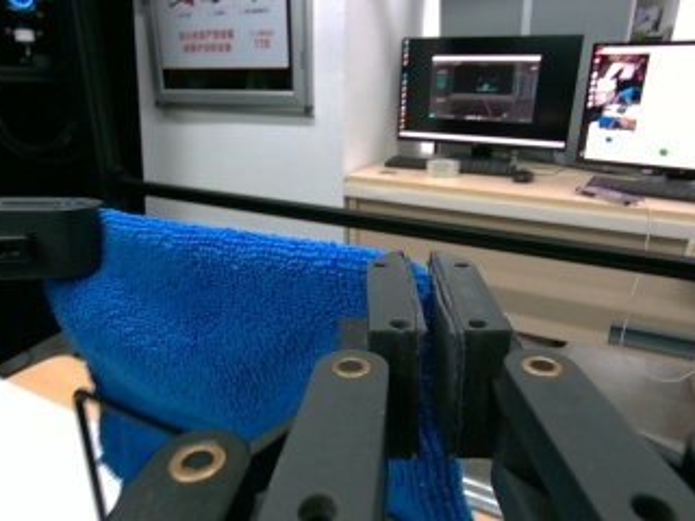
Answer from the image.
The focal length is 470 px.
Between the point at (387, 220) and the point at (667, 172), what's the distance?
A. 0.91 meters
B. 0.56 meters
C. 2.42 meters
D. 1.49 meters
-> A
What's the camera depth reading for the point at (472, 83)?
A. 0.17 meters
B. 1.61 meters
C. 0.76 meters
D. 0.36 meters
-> B
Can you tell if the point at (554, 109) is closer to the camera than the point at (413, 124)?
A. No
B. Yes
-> B
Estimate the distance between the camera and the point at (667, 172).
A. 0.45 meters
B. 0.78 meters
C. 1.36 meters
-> C
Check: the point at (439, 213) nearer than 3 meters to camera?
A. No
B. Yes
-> B
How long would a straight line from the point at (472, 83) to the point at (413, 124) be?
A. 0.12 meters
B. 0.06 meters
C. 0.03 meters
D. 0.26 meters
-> D
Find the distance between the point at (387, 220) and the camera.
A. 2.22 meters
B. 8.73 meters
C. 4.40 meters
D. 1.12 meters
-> D
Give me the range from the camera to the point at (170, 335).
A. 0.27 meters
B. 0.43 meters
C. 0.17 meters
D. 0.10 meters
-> C
